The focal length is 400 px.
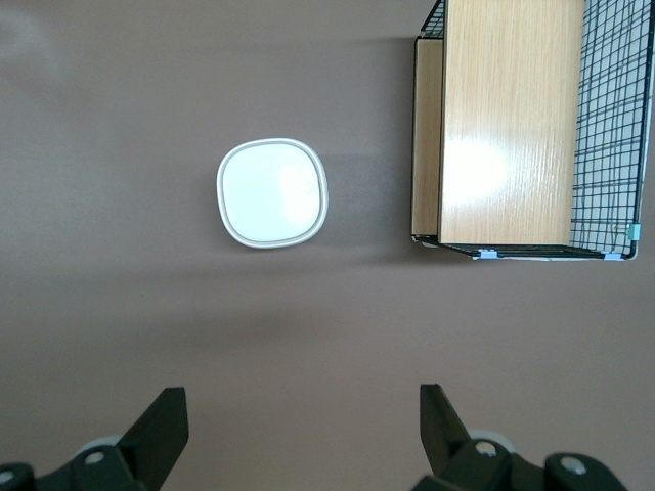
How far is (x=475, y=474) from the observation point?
86mm

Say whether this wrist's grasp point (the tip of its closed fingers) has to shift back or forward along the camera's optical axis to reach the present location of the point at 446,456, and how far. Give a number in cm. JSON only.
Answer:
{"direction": "back", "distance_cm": 5.0}

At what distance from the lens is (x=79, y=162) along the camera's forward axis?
1.955 feet

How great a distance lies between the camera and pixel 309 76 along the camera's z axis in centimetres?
59.3

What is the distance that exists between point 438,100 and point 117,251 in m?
0.541

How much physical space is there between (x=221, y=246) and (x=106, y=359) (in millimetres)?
261

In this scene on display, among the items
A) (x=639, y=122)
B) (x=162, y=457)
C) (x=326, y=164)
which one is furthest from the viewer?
(x=326, y=164)

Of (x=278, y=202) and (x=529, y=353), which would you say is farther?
(x=529, y=353)

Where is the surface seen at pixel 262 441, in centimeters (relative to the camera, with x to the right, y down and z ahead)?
(-11.4, 32.0, 64.2)

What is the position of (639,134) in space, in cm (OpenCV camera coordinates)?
(29.1, -10.6, 37.0)

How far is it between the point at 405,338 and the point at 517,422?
0.240 m

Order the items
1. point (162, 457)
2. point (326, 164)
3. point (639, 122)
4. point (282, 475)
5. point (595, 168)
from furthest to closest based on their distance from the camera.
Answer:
point (282, 475) > point (326, 164) > point (595, 168) > point (639, 122) > point (162, 457)

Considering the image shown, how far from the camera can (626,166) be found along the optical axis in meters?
0.383

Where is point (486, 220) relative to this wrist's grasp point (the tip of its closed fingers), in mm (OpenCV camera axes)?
(190, -83, 303)

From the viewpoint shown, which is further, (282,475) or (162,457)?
(282,475)

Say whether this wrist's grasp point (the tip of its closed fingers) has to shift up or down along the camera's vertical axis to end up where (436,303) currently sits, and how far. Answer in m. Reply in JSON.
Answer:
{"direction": "down", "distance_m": 0.038}

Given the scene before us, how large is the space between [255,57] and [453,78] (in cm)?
30.7

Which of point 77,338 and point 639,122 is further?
point 77,338

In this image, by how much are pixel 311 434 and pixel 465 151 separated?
495 mm

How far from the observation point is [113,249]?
609 millimetres

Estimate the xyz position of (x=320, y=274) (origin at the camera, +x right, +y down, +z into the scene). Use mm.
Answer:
(-18, 44, 621)

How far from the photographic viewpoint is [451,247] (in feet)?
1.434

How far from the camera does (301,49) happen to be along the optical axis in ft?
1.934

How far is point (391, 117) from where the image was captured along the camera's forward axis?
60.1cm

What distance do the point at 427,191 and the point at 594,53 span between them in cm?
25.6

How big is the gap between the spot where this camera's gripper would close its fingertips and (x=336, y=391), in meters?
0.516

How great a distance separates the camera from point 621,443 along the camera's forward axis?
2.158 feet
